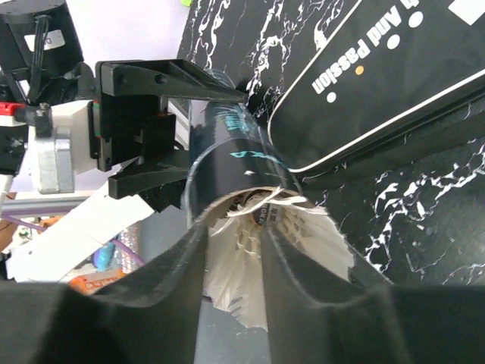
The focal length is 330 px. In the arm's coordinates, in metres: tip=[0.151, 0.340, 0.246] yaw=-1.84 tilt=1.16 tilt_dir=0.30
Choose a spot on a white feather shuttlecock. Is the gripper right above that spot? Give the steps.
White feather shuttlecock: at (304, 223)
Going straight down, the gripper lands at: (233, 229)
Offset right in the picture ≈ 0.018 m
Offset up in the picture ≈ 0.003 m
Picture right, in the arm's axes = (cos(yaw), sin(yaw)) = (cos(-1.84), sin(-1.84)) = (-0.266, -0.964)
Picture up, in the arm's axes = (-sin(yaw), cos(yaw)) = (0.964, -0.266)
Move = offset right × picture right + offset up × picture up = 0.018 × (-0.266, -0.964) + 0.003 × (0.964, -0.266) = (-0.002, -0.018) m
Target = tip + move = (0.151, 0.340) + (-0.002, -0.018) = (0.149, 0.322) m
Length of the move = √((-0.002)² + (-0.018)²) = 0.018 m
Lined up (within 0.02 m)? 0.018 < 0.02, so yes
